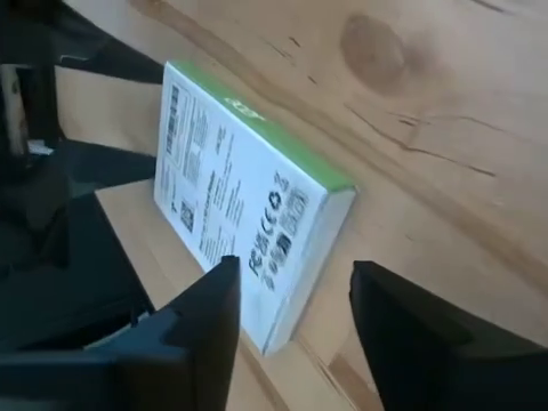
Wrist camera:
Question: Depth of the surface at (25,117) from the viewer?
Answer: approx. 7.0 in

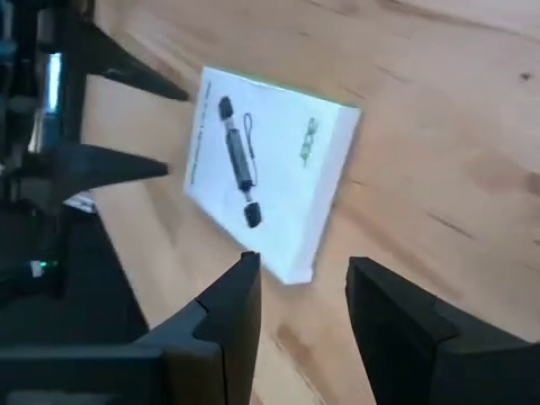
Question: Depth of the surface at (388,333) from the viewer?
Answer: approx. 3.0 in

